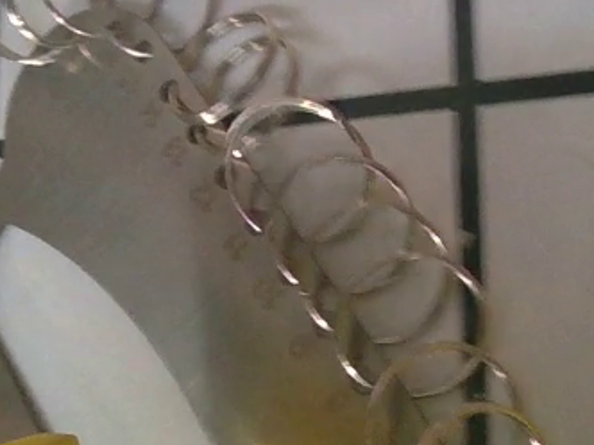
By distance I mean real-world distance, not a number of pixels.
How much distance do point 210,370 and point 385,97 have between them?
5.4 cm

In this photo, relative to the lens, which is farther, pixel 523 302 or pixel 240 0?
pixel 240 0

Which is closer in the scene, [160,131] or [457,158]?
[457,158]

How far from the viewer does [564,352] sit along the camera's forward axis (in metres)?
0.099

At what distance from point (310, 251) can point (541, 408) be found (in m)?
0.042

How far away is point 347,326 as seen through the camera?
111 mm

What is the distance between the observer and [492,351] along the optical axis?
103mm

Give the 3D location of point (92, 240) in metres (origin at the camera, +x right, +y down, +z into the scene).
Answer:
(-0.038, 0.003, 0.134)

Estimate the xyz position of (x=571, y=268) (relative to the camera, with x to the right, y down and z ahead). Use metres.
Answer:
(0.039, 0.007, 0.100)

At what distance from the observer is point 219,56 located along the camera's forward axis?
127 mm

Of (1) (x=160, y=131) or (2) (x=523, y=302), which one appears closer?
(2) (x=523, y=302)

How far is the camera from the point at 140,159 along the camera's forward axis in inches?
5.14

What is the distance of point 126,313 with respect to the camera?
0.426 ft

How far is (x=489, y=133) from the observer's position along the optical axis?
10.6 centimetres

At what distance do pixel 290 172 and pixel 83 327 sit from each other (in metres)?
0.050

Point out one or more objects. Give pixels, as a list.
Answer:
- keyring [113,183]

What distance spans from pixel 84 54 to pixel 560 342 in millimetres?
101

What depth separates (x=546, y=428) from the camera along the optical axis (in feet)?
0.324
